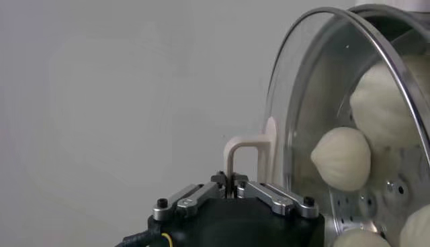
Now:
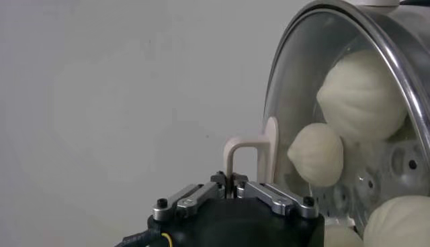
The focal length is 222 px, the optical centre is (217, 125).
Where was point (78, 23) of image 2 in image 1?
[104, 18]
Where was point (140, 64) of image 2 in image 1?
[162, 60]
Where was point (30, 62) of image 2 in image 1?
[57, 55]
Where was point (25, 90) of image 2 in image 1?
[51, 82]
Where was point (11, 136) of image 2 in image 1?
[36, 126]
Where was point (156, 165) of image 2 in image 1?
[173, 160]
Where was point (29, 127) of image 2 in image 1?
[53, 118]
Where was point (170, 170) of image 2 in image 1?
[187, 166]
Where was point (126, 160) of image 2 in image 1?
[144, 154]
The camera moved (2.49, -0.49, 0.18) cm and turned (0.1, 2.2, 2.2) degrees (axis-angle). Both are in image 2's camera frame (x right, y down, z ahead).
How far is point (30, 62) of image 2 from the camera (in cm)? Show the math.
Same point in image 1: (57, 55)
Lens distortion: small
With the camera's turn undone = (57, 55) rotated by (-0.1, -2.2, -2.2) degrees = (41, 60)
Parallax in x = 41 - 30 = 11 px
Pixels from centre = 41 - 217 = -176 px
Depth = (focal length * move right - pixels from centre * move ahead) / parallax = (222 * 2.49 - (-176) * 0.18) / 11 = (552.78 - (-31.68)) / 11 = 584.46 / 11 = 53.1 cm
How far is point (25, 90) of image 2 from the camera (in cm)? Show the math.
Same point in image 1: (51, 82)
Lens distortion: small
With the camera's turn undone = (51, 82) rotated by (-0.1, -2.2, -2.2) degrees = (36, 88)
Parallax in x = 36 - 25 = 11 px
Pixels from centre = 36 - 217 = -181 px
Depth = (focal length * move right - pixels from centre * move ahead) / parallax = (222 * 2.49 - (-181) * 0.18) / 11 = (552.78 - (-32.58)) / 11 = 585.36 / 11 = 53.2 cm
